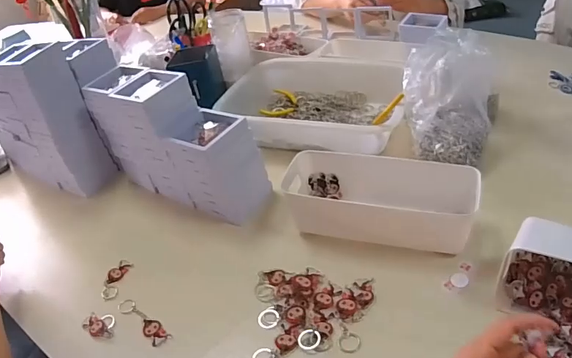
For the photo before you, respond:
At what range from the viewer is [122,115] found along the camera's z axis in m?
0.634

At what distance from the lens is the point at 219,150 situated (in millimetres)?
592

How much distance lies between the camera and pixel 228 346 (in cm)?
49.5

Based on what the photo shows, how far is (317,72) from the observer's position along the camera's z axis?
88.6 cm

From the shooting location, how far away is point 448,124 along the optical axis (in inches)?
26.14

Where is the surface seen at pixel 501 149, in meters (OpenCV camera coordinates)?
(0.347, -0.047, 0.669)

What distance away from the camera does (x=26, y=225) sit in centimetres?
74.7

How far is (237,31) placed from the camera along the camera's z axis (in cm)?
87.1

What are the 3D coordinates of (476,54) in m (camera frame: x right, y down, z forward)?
(0.301, -0.194, 0.645)

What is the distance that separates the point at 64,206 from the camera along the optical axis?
0.776 m

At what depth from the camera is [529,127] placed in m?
0.701
